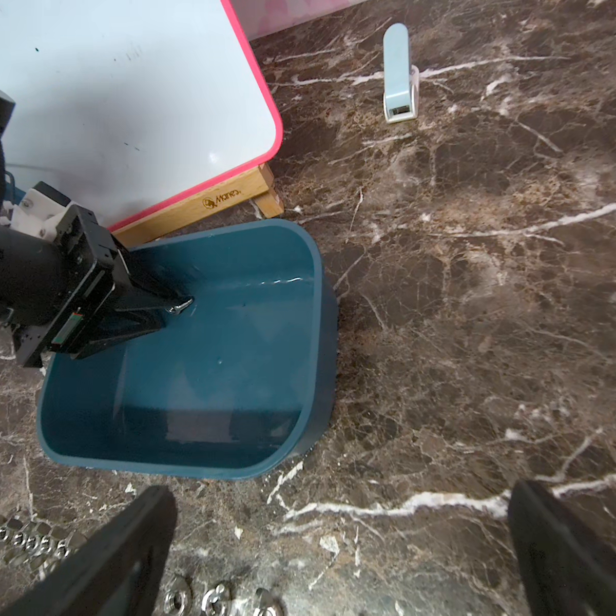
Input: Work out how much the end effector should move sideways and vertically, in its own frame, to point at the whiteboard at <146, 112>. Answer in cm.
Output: 15.6 cm left, 9.7 cm up.
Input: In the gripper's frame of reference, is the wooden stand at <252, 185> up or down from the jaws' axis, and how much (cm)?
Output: 4.5 cm up.
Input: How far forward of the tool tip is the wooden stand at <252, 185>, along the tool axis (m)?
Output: Approximately 0.244 m.
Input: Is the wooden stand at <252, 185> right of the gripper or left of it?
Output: Left.
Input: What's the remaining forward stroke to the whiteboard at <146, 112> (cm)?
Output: Approximately 25.1 cm.
